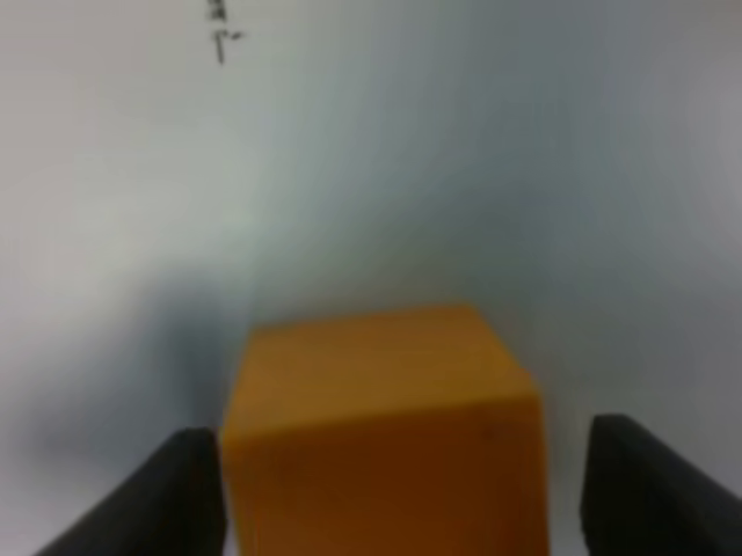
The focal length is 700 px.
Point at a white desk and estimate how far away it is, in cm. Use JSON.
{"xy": [487, 163], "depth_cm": 12.5}
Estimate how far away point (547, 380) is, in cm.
13.4
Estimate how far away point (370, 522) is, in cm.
9.3
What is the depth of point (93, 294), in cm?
12.3
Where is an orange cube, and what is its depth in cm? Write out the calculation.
Location: (383, 428)
Opposite edges: (225, 430), (543, 430)
Apparent size = 543 - 225 = 318 px
Actual size ≈ 4.2 cm
Distance = focal length · actual size / apparent size = 700 · 4.2 / 318 = 9.2 cm
